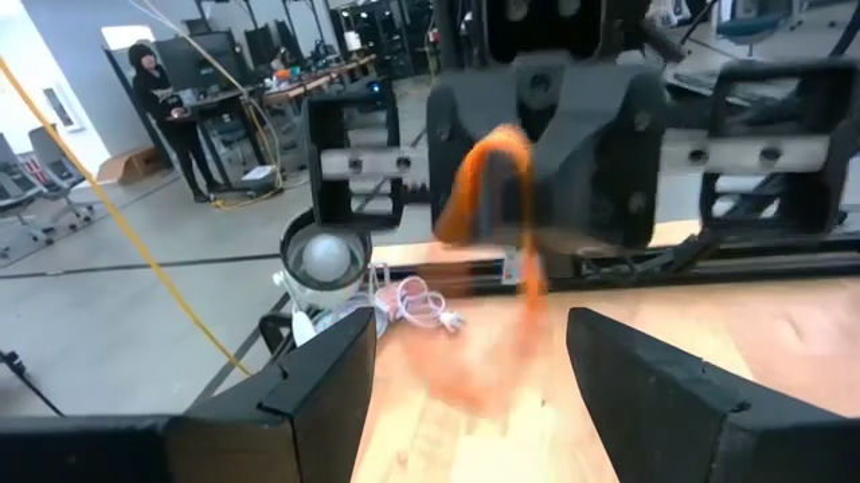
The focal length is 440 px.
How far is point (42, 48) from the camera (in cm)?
461.5
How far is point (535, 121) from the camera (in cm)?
13.4
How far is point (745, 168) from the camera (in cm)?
13.8
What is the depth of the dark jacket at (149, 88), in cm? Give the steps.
True size ~ 32.8 cm
Opposite edges: (135, 97), (167, 79)
Size in the image = sqrt((167 - 135)**2 + (97 - 79)**2) = 37 px
Depth = focal length * true size / size in the image = 440 * 32.8 / 37 = 390.1 cm
